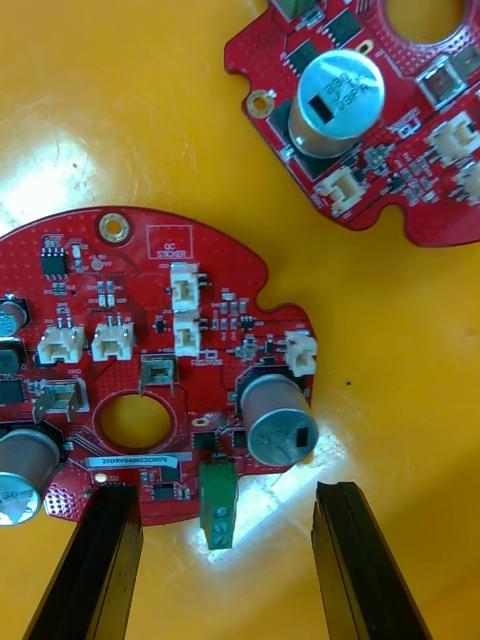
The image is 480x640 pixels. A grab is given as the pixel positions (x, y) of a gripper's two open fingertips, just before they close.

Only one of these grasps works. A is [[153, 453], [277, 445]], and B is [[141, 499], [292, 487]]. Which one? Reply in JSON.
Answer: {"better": "B", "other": "slips"}

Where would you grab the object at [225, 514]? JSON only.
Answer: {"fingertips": [[159, 495], [274, 491]]}

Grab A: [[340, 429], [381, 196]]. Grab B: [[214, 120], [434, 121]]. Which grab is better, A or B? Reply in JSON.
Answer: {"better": "B", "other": "slips"}

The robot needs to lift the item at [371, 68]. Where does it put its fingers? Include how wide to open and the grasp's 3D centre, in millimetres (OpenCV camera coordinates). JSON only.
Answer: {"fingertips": [[234, 147], [411, 152]], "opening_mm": 38, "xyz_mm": [20, -34, 84]}

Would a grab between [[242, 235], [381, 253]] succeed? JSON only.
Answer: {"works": false, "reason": "misses"}

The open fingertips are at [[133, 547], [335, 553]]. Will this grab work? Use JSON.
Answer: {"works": false, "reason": "misses"}

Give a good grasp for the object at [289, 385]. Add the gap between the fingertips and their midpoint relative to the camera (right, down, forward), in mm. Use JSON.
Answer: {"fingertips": [[196, 384], [352, 383]], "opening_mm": 38, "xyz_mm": [11, 18, 94]}

